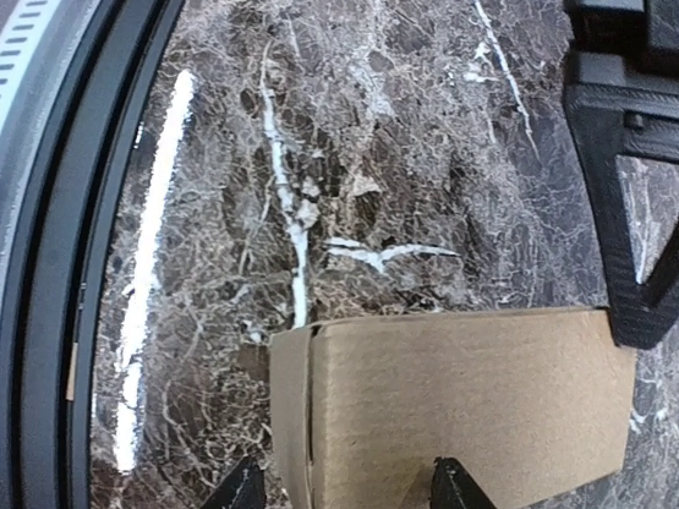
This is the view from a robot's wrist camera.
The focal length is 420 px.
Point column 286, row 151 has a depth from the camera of 21.6 cm.
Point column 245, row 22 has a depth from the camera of 22.7 cm.
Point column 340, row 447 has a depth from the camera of 8.8 cm.
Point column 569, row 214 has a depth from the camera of 24.9 cm.
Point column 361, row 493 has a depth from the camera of 8.8 cm.
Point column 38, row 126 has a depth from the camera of 18.7 cm.
